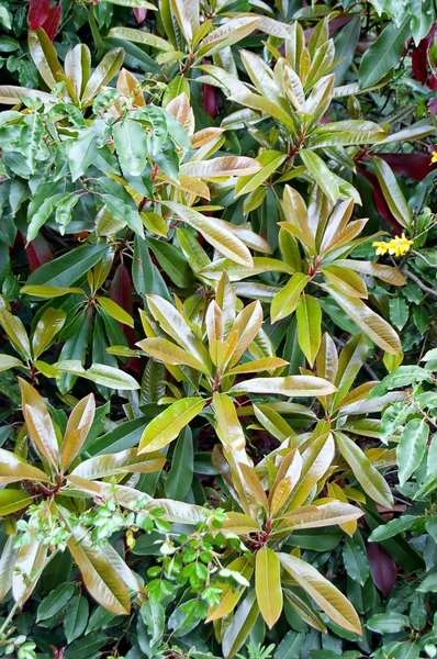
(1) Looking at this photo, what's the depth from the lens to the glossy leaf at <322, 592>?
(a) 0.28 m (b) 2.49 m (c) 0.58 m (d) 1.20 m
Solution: d
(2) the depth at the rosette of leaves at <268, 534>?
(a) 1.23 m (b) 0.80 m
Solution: a
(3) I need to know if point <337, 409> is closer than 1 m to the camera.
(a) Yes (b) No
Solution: b
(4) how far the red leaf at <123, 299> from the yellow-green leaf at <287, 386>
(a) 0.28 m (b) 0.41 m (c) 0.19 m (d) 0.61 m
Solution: a
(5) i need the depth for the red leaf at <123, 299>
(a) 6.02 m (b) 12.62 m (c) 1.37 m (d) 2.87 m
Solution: c
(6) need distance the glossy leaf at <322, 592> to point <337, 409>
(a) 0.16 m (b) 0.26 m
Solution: b
